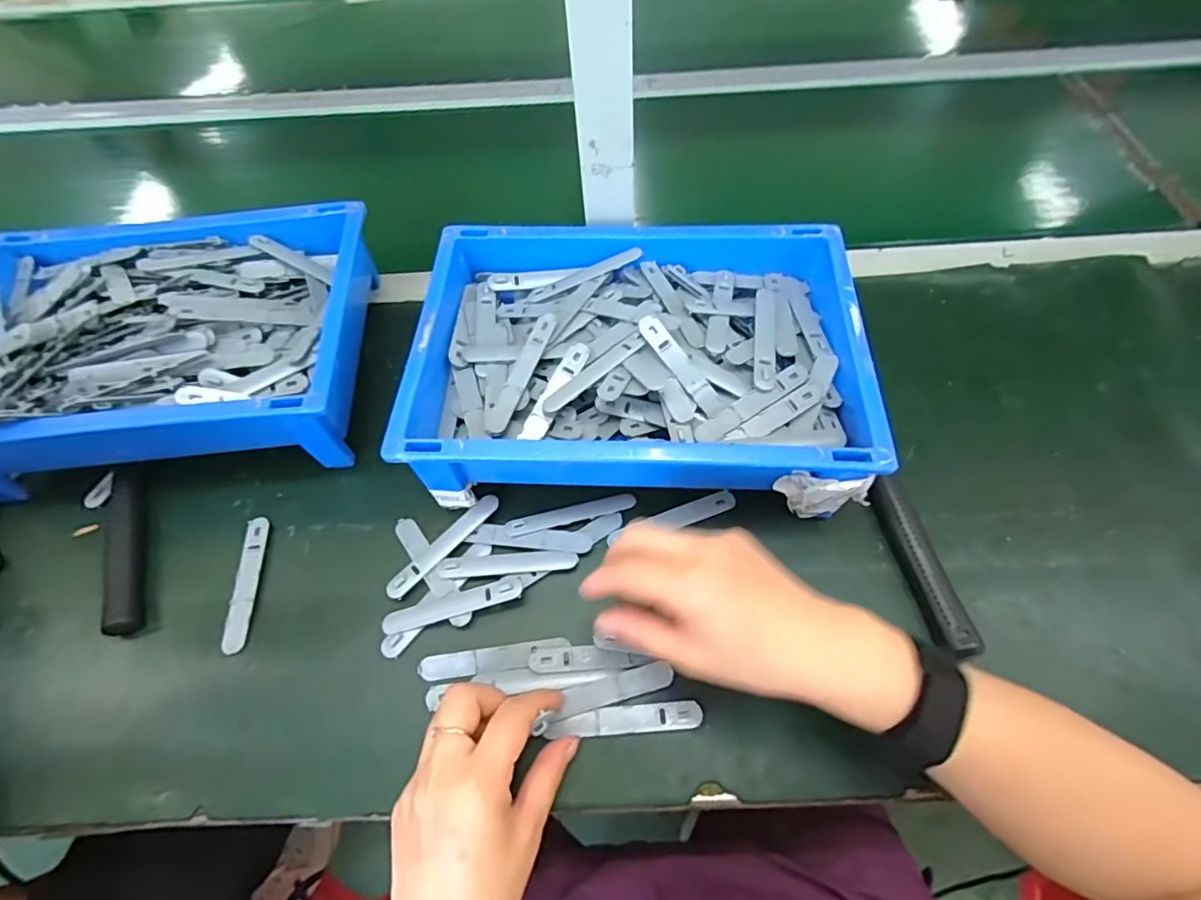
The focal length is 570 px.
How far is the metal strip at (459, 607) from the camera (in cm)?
37.3
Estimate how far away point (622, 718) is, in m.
0.334
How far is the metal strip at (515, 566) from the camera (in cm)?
38.7
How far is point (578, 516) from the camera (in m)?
0.403
